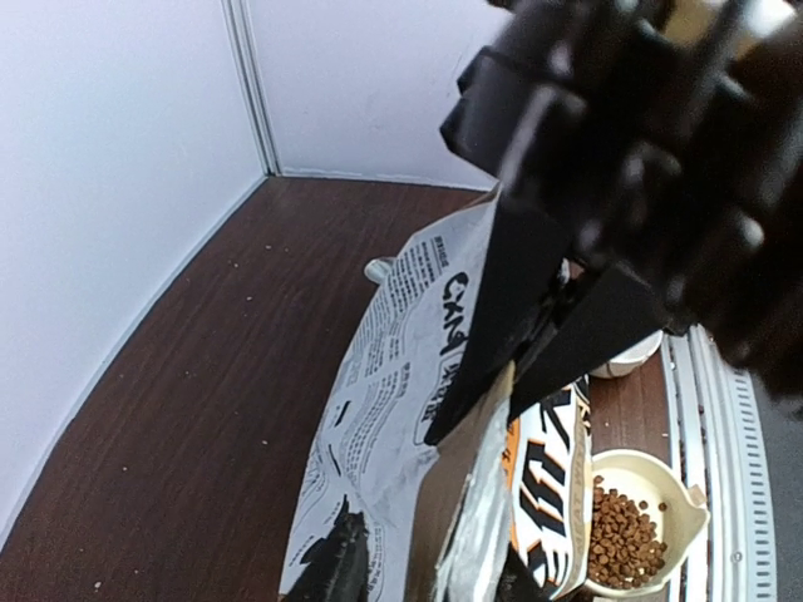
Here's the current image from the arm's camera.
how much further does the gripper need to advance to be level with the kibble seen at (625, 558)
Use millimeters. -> approximately 104 mm
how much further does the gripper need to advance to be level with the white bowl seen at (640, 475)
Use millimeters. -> approximately 173 mm
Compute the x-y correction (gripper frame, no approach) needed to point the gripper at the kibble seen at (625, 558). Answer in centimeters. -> right: 16.9 cm / down: 20.3 cm
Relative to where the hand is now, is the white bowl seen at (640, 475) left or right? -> right
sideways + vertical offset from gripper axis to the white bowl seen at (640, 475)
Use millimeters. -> right: 201 mm / down: 178 mm
